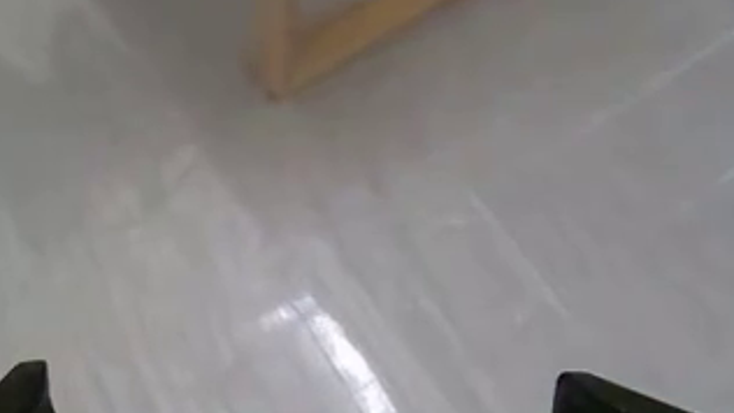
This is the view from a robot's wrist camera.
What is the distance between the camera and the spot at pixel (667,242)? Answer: 12.5 inches
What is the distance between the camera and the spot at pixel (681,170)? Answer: 13.1 inches
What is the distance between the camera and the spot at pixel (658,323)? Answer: 12.0 inches
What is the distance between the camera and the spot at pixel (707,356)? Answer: 11.9 inches
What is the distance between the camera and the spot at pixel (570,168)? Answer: 12.8 inches
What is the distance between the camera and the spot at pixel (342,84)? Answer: 12.9 inches
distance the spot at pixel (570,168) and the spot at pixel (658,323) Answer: 2.8 inches
